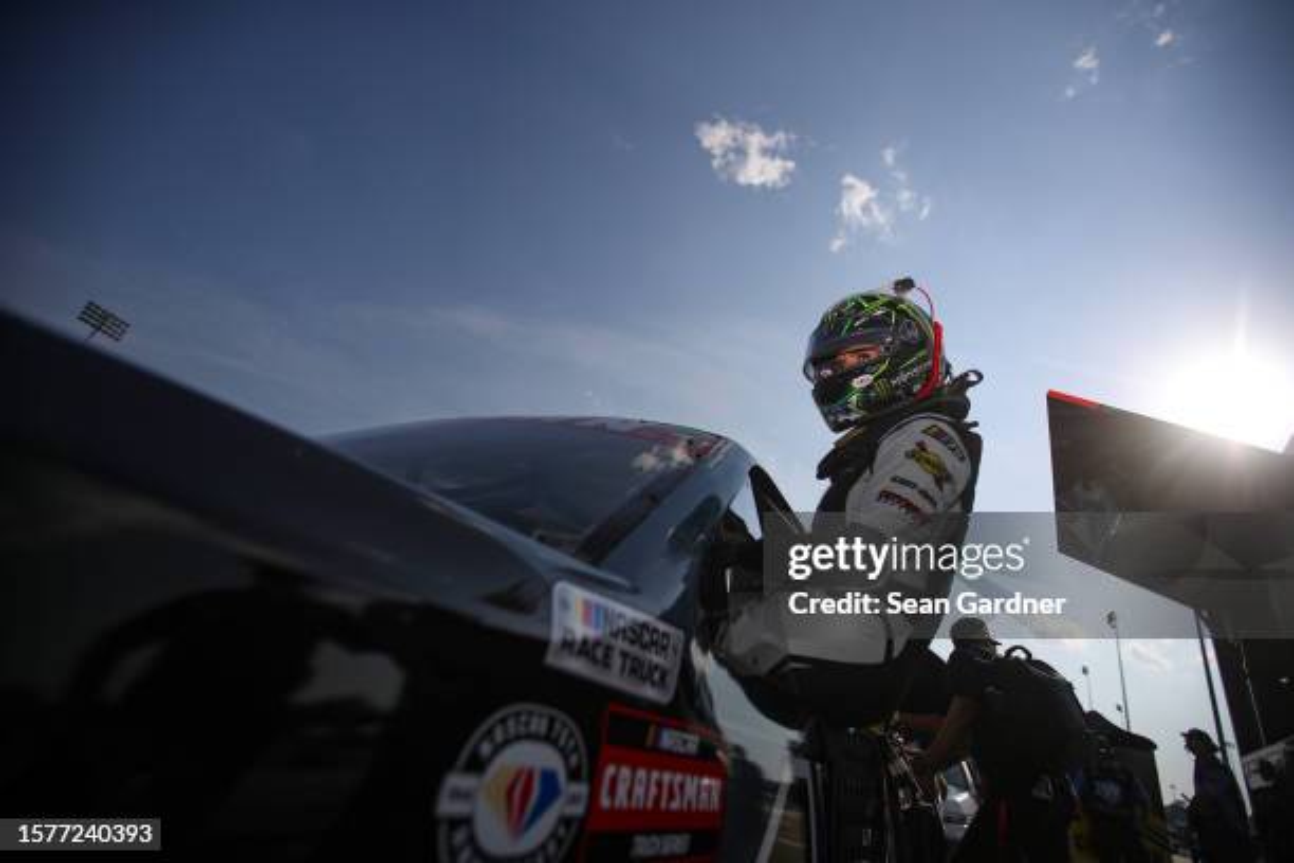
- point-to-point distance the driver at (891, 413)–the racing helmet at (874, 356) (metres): 0.12
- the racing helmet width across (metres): 0.25
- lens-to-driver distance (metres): 1.42
